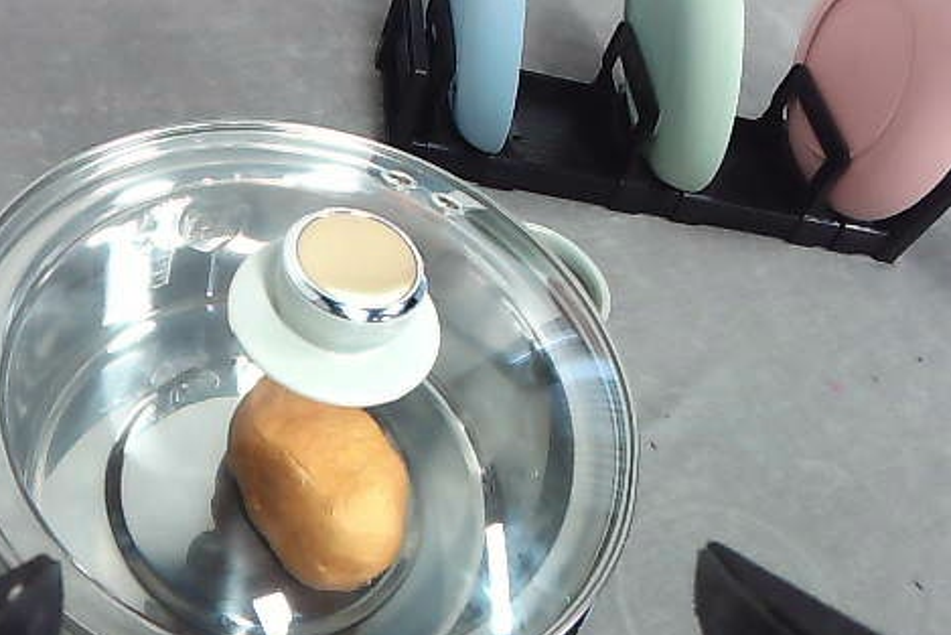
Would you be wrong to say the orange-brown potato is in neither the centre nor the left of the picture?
Yes
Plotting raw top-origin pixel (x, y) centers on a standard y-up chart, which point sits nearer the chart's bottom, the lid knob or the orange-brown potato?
The lid knob
